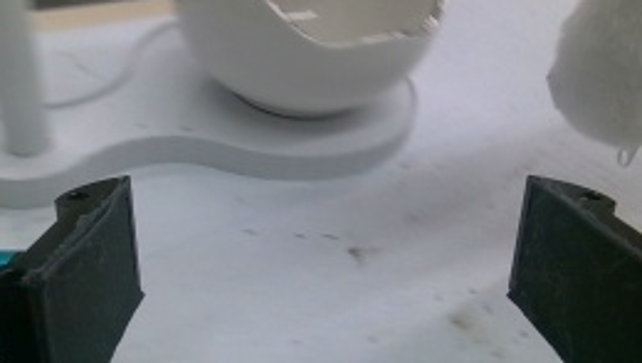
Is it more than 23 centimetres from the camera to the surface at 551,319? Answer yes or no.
No
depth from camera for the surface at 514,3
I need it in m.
Approx. 0.532 metres
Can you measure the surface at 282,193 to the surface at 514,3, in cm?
Approx. 38.3 centimetres
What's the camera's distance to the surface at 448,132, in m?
Approx. 0.327 metres
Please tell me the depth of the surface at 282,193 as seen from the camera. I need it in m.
Approx. 0.257 metres
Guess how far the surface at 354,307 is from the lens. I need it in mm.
Approx. 212 millimetres
